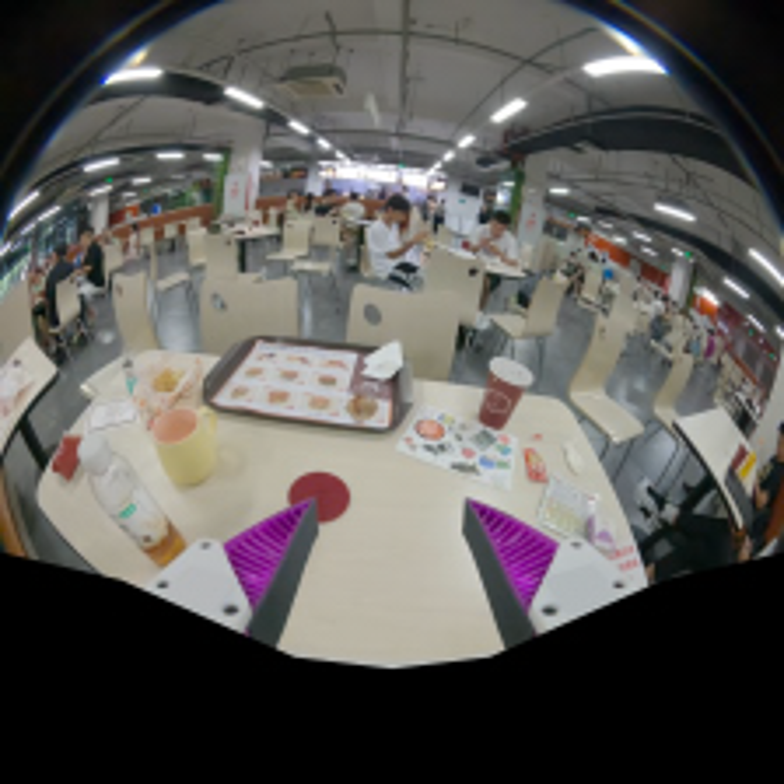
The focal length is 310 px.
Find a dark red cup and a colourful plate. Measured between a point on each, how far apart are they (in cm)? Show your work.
Dark red cup: at (505, 390), depth ≈ 53.9 cm
Colourful plate: at (456, 446), depth ≈ 54.2 cm
Difference across the image ≈ 13.7 cm
Depth difference = 54.2 - 53.9 = 0.3 cm
Total distance = √(difference across the image² + depth difference²) = √(13.7² + 0.3²) = 13.7 cm
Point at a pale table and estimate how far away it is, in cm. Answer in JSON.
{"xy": [393, 519], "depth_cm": 40.2}
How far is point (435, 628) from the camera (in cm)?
27.4
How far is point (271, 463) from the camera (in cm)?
44.9
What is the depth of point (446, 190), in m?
6.554
